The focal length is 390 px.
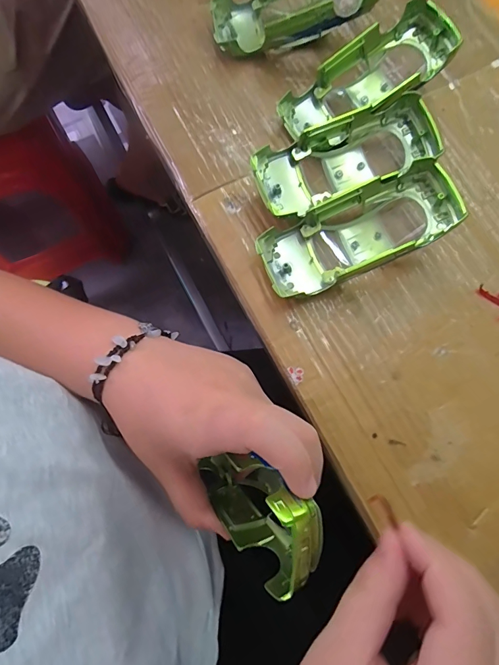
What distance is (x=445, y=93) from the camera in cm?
31.7

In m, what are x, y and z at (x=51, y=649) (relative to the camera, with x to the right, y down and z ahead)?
(-0.102, 0.164, 0.199)

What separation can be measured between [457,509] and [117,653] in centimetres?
22.3

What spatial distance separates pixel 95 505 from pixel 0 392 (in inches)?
3.44

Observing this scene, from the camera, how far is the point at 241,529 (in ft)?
0.721

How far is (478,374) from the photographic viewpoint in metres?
0.264

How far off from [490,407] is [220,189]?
24.5 cm

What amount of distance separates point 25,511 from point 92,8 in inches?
15.79

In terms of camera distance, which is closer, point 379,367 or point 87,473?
point 87,473

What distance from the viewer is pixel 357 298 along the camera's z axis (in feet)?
0.898

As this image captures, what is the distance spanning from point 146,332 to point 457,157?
0.905 ft

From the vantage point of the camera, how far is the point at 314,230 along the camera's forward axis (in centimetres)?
27.4

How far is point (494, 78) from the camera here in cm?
32.3

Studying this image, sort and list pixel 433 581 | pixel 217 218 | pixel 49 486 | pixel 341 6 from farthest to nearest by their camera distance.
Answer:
pixel 341 6
pixel 217 218
pixel 49 486
pixel 433 581

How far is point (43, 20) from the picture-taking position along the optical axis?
56.1 cm

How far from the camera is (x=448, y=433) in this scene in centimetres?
25.5

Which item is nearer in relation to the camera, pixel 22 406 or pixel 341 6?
pixel 22 406

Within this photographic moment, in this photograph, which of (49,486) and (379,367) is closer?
(49,486)

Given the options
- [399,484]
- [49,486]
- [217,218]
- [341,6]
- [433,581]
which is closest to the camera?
[433,581]

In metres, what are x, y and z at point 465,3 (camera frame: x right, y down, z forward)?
(0.191, -0.290, 0.340)

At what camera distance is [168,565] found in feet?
0.922

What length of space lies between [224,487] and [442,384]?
6.34 inches

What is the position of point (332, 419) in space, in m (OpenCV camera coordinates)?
(0.055, 0.057, 0.253)
